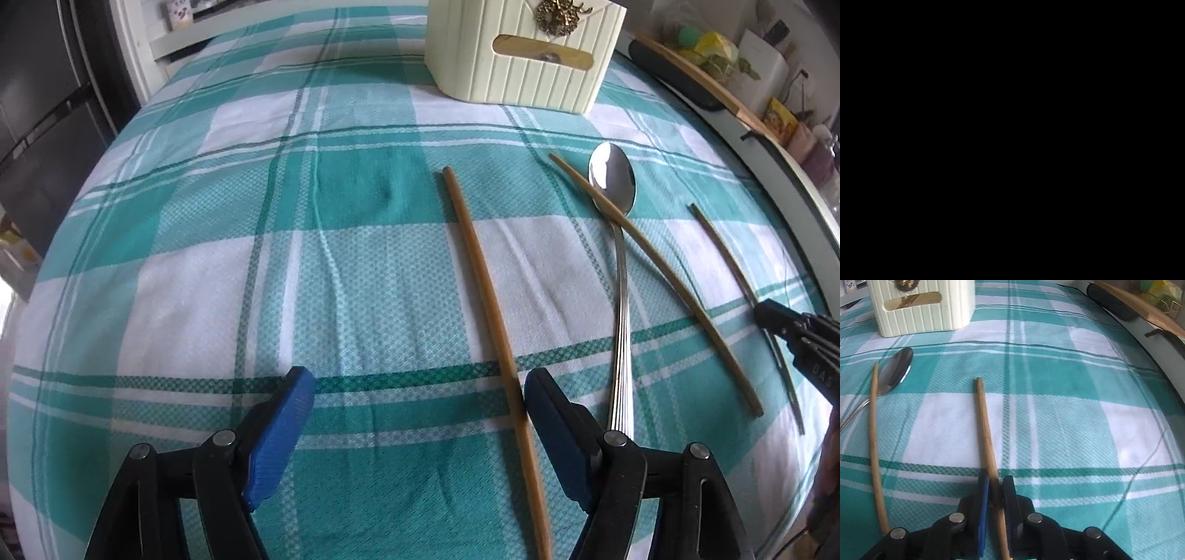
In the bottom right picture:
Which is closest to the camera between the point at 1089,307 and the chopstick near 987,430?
The chopstick near 987,430
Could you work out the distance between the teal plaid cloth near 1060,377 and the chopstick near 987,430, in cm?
Roughly 10.6 cm
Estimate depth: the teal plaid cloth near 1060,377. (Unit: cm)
Roughly 20.4 cm
